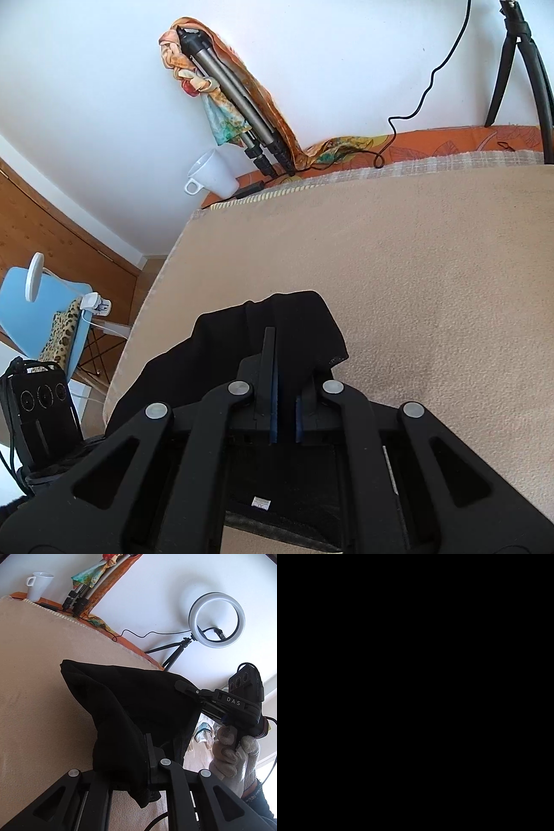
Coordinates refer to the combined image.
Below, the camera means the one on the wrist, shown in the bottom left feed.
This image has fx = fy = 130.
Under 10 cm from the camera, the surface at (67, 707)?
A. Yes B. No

B

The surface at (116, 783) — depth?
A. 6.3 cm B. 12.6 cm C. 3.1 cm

A

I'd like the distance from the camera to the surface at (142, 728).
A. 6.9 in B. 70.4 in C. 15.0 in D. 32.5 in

A

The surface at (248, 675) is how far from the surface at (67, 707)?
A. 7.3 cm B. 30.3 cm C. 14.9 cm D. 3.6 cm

B

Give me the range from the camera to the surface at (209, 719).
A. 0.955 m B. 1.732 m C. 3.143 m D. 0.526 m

D

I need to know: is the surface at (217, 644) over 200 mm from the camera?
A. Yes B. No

A

